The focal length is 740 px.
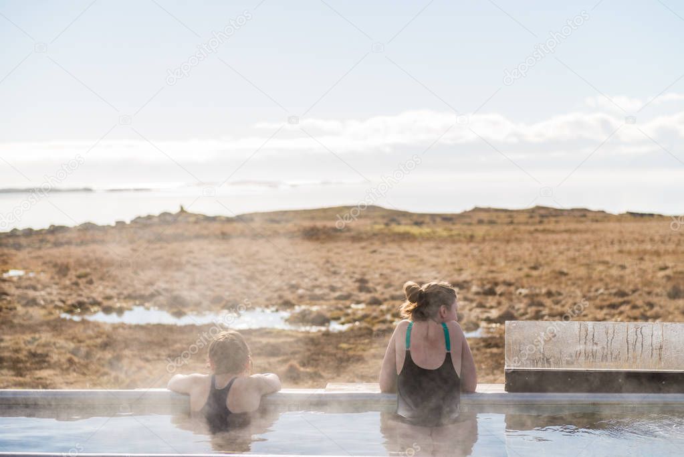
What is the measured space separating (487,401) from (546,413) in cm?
46

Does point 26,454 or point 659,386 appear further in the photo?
point 659,386

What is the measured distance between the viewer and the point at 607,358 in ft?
19.1

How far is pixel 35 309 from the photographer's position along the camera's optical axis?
1834 centimetres

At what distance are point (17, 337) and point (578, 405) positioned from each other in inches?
469

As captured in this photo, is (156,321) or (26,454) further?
(156,321)

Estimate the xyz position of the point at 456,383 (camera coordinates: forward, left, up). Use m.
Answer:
(5.07, -0.79, -1.07)

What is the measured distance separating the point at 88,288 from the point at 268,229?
20745 millimetres

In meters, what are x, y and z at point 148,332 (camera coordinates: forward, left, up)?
(14.74, 3.86, -2.07)

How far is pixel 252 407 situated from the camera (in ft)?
17.4

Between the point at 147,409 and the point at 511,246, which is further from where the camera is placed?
the point at 511,246

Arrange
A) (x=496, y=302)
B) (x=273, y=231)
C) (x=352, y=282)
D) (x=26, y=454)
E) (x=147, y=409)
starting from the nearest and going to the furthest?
(x=26, y=454), (x=147, y=409), (x=496, y=302), (x=352, y=282), (x=273, y=231)

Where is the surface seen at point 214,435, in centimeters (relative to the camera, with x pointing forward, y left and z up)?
(514, 89, -144)

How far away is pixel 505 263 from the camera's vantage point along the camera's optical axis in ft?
102

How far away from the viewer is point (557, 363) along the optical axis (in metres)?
5.82

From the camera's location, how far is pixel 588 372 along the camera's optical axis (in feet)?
18.9

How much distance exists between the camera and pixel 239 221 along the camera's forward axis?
1849 inches

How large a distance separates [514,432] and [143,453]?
262 cm

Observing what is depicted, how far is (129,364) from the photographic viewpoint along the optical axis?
38.0 ft

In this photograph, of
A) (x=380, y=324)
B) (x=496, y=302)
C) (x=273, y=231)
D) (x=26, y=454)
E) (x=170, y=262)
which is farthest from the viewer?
(x=273, y=231)

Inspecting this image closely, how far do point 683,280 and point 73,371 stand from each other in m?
18.2

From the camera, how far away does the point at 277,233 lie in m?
43.0

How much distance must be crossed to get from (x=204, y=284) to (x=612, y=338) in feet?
68.3
